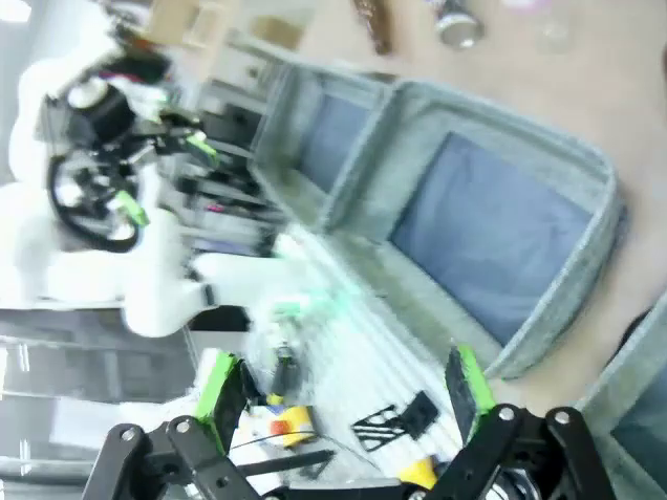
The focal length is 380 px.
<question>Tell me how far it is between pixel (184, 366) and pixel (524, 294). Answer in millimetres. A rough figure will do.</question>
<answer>3711</answer>
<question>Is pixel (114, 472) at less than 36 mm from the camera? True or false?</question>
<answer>false</answer>
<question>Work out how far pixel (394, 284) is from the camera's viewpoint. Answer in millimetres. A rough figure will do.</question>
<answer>435</answer>
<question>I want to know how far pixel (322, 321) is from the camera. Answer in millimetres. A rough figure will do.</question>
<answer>824</answer>
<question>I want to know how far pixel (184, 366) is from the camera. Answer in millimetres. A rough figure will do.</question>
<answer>3474</answer>
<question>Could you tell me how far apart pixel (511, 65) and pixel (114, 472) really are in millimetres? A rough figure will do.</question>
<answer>499</answer>
